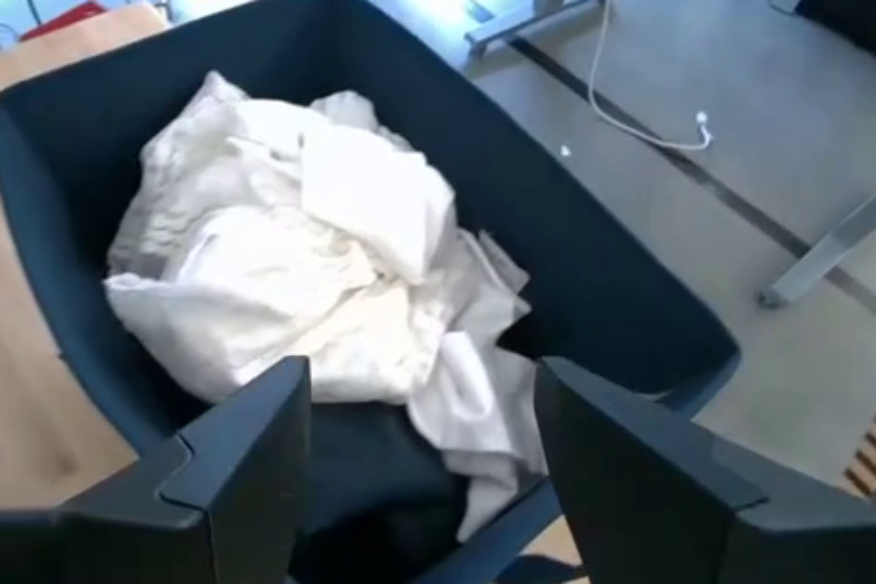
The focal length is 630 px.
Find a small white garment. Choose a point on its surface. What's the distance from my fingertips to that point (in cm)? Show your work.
Where the fingertips would meet: at (428, 381), depth ≈ 10.9 cm
Small white garment: at (291, 252), depth ≈ 35.3 cm
Forward = object depth - fingertip depth = 35.3 - 10.9 = 24.4 cm
Right of the fingertips ≈ -5.4 cm
Down from the fingertips ≈ -3.1 cm
Total distance = sqrt(forward^2 + right^2 + down^2) = sqrt(24.4^2 + (-5.4)^2 + (-3.1)^2) = 25.2 cm
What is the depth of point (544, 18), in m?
2.241
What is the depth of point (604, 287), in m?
0.388
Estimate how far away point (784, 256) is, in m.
1.785
